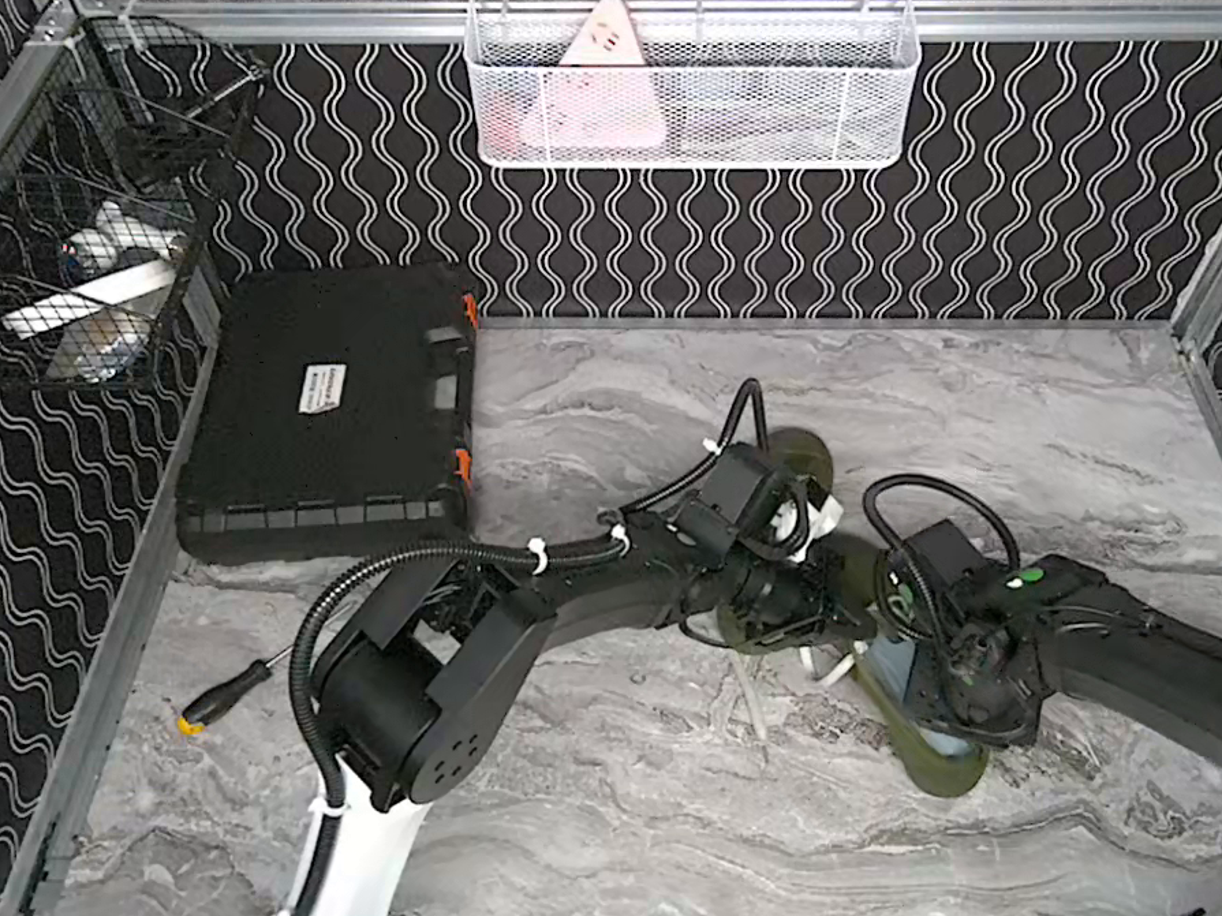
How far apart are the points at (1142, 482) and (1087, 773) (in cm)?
34.6
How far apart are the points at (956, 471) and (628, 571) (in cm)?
54.4
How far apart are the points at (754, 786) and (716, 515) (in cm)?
26.6
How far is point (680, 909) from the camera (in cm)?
82.3
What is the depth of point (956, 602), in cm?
70.8
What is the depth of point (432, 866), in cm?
84.5
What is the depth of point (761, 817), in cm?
86.5
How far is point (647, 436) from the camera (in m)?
1.13
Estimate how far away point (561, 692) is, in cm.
94.1
